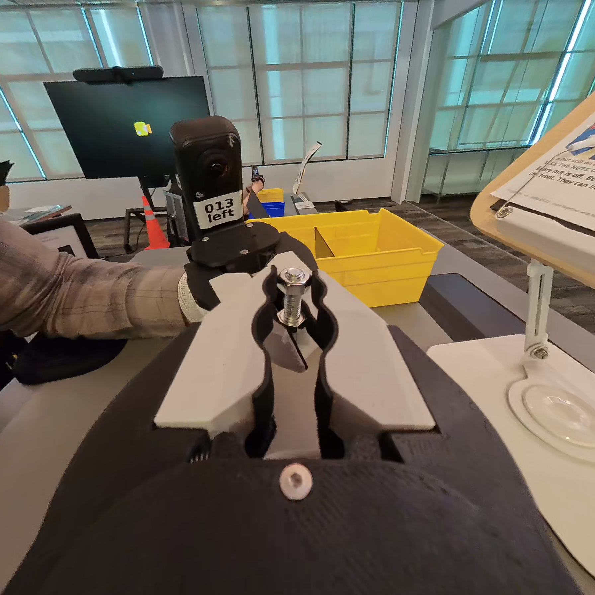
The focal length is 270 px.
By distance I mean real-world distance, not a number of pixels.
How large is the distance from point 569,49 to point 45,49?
768.1cm

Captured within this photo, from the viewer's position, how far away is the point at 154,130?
308.3 centimetres

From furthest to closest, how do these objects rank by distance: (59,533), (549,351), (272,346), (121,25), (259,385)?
(121,25)
(549,351)
(272,346)
(259,385)
(59,533)

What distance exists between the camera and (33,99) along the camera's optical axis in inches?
152.74

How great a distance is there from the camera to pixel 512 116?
15.134 feet

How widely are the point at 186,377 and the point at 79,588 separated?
41 mm

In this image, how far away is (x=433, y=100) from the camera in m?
4.25

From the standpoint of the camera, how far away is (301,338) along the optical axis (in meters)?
0.16

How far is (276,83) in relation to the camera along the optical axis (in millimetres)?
4253

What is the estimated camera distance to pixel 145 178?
3433mm

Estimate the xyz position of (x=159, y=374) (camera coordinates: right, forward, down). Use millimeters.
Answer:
(-39, 75, 22)

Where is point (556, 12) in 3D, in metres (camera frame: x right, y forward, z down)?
(3.760, 3.933, -4.149)

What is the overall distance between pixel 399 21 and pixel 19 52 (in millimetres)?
5401

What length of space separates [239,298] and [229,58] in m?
5.40

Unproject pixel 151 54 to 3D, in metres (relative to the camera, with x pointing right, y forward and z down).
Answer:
(-2.026, 3.684, -3.370)

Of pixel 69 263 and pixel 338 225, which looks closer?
pixel 69 263

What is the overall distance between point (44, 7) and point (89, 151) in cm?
223.1

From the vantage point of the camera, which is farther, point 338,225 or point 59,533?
point 338,225

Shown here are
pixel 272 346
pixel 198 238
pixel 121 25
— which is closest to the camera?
pixel 272 346

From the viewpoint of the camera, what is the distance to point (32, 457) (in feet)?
0.83

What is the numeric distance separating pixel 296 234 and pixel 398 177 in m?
5.29

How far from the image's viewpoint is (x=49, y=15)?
3.47 metres

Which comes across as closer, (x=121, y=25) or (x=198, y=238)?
(x=198, y=238)
